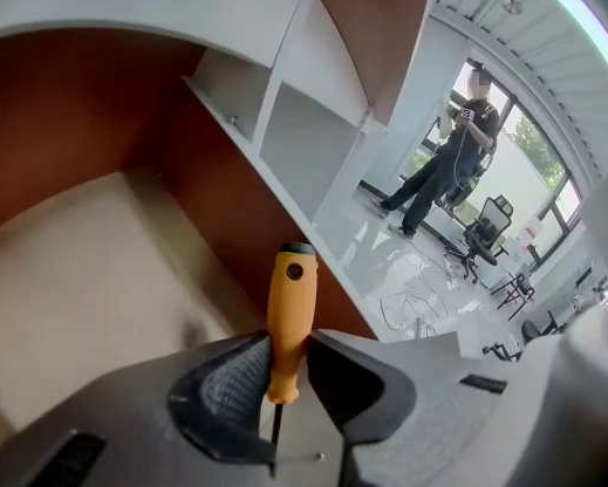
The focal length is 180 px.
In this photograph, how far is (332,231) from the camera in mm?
1365

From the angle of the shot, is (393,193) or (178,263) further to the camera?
(393,193)

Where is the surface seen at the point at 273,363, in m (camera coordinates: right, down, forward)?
(-0.017, 0.073, 0.093)

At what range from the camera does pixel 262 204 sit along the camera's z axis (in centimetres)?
11.1

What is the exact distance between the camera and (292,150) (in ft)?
2.03

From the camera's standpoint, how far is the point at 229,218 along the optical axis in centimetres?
12.8

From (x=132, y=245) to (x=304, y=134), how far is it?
0.62 meters

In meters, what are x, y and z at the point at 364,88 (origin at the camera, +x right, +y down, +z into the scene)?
(0.136, -0.325, 0.297)

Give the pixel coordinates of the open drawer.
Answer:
[61,286]

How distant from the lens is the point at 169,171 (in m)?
0.13

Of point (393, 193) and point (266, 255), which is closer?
point (266, 255)

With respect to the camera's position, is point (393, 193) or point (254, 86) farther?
point (393, 193)

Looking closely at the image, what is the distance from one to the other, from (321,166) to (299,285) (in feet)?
2.00

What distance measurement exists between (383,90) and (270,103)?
33.1 cm

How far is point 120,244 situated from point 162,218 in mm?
44

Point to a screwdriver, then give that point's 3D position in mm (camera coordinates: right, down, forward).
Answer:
(288,320), at (-8, 42, 92)

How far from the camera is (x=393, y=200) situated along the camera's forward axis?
219.6 cm

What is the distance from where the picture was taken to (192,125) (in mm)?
101

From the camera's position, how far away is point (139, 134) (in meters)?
0.10
